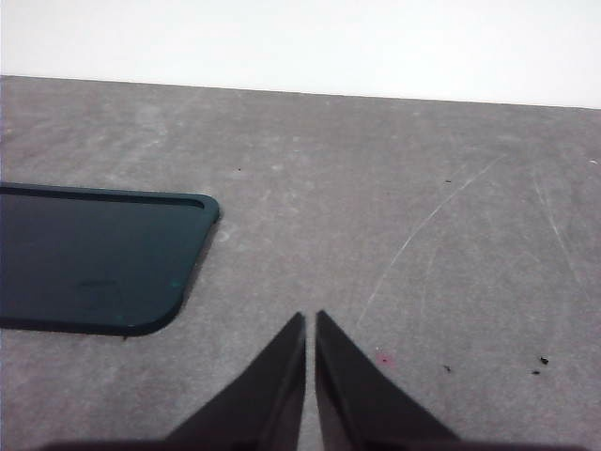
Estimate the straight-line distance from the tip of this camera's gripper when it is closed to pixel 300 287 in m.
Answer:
0.185

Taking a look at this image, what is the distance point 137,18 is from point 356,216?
0.501 meters

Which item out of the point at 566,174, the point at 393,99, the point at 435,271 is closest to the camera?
the point at 435,271

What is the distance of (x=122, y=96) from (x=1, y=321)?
464 mm

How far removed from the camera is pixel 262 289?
0.303 metres

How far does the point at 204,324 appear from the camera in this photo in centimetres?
27.4

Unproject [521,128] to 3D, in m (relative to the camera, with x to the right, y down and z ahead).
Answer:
(0.305, -0.138, 0.609)

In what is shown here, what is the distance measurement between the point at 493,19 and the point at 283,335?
67.9cm

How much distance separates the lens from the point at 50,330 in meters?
0.263

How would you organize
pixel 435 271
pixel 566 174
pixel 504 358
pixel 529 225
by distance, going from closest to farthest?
pixel 504 358 < pixel 435 271 < pixel 529 225 < pixel 566 174

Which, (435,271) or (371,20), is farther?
(371,20)

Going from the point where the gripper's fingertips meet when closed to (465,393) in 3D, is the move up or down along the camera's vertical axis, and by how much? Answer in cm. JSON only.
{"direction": "down", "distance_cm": 6.6}

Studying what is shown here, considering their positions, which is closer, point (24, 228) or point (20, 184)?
point (24, 228)

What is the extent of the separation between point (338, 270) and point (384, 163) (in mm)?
207

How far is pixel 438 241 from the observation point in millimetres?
364

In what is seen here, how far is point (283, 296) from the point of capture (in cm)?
29.9

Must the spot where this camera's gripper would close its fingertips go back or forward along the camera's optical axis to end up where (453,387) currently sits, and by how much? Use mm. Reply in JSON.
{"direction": "forward", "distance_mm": 120}

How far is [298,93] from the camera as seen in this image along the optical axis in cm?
69.7

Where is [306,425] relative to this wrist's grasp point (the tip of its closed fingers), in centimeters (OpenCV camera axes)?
(-0.2, 7.3, 9.5)

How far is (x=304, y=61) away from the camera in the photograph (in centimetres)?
67.1

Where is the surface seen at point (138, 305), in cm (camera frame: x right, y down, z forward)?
(-11.1, 5.3, 27.8)

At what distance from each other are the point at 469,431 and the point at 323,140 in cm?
38.7

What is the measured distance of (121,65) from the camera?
68.5 centimetres

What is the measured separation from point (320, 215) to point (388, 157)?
0.159 m

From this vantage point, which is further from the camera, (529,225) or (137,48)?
(137,48)

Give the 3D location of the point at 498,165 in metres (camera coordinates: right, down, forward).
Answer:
(0.223, -0.069, 0.499)

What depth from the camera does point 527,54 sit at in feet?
2.138
